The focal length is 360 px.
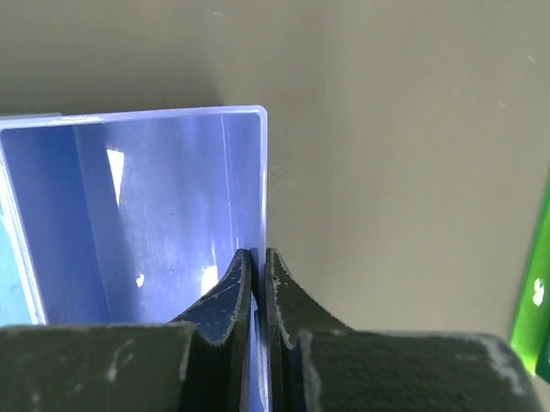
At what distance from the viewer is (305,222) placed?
19.8 cm

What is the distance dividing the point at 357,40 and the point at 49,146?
14.6 centimetres

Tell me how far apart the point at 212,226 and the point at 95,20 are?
10.5cm

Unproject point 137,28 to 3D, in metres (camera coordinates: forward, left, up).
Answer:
(0.154, 0.059, 0.077)

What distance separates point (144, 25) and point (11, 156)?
8.3 centimetres

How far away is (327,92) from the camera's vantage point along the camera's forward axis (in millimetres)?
181

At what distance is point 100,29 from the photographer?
0.151 metres

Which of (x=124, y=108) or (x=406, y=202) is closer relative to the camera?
(x=124, y=108)

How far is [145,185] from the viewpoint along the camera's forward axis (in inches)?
6.73

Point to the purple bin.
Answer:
[161, 118]

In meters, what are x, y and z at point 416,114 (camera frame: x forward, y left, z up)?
(0.196, -0.077, 0.050)

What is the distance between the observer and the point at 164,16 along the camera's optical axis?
0.155 m

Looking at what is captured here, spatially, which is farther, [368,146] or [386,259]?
[386,259]

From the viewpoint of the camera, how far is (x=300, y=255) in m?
0.203

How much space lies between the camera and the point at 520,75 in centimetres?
20.4

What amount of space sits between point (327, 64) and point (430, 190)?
96mm

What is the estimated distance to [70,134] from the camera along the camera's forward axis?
15.3 centimetres

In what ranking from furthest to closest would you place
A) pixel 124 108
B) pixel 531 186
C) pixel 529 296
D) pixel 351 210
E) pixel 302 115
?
pixel 529 296 > pixel 531 186 > pixel 351 210 > pixel 302 115 > pixel 124 108
